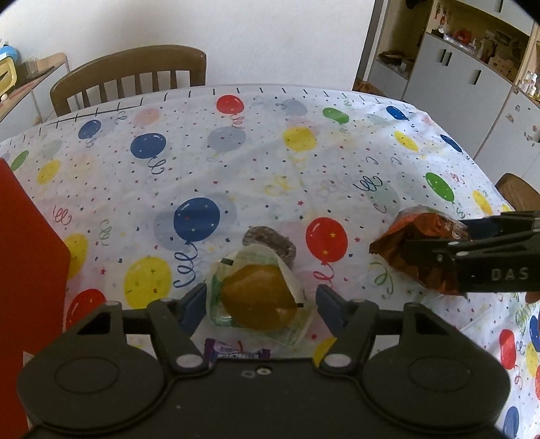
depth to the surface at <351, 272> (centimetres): 18.2
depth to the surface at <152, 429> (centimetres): 3.5
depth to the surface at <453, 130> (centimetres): 151.2
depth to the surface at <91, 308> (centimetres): 14.2
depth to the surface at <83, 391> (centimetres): 3.8
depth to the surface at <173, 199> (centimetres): 20.8
